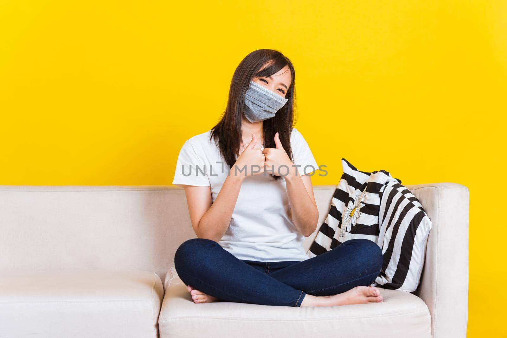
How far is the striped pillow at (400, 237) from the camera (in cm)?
172.8
